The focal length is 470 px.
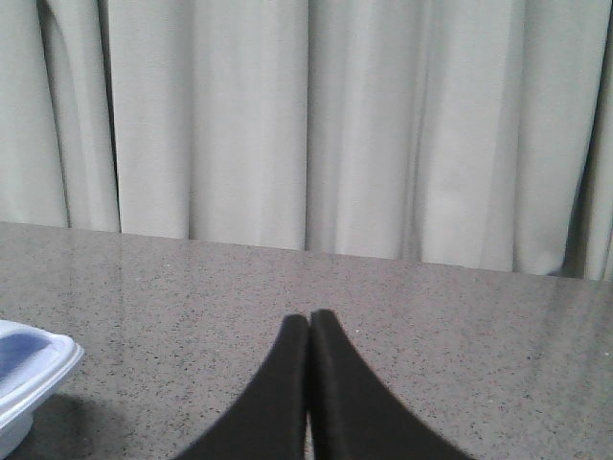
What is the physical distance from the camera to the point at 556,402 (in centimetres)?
39.6

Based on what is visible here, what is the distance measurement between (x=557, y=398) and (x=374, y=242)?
0.31 m

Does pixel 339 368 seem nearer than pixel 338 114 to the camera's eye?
Yes

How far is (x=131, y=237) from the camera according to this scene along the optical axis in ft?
2.17

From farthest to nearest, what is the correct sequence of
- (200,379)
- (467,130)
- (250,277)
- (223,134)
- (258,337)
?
(223,134) > (467,130) > (250,277) > (258,337) > (200,379)

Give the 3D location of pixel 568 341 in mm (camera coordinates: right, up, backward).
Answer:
(268, -126, -492)

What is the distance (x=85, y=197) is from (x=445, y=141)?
0.51 metres

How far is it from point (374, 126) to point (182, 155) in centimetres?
26.4

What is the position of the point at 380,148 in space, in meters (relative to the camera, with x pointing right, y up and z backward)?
(0.095, 0.096, -0.628)

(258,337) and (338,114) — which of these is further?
(338,114)

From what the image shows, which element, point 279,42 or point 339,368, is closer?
point 339,368

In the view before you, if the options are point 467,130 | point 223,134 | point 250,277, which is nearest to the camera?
point 250,277

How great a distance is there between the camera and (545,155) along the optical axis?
0.63 metres

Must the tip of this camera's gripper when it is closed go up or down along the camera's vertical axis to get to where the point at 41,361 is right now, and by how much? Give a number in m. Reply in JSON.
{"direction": "down", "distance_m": 0.047}

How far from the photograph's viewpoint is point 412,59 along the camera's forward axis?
0.61 metres

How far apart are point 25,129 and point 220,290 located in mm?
359

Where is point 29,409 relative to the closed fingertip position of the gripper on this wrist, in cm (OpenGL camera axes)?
(-14.1, -6.3, -11.8)

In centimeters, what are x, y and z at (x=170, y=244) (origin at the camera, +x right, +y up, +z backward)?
(-19.2, -3.4, -64.8)

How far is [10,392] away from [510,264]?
61.9 cm

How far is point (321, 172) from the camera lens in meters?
0.66

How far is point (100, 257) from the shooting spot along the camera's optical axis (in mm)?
592

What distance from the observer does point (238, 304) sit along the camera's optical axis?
0.51 meters

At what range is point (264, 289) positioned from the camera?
0.55 m

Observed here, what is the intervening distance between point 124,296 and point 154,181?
0.654ft

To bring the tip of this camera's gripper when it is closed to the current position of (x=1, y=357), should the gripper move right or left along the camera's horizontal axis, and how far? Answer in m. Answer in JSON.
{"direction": "left", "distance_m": 0.182}

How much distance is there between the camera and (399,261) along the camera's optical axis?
66.0cm

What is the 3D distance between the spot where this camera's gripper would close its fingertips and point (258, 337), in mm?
345
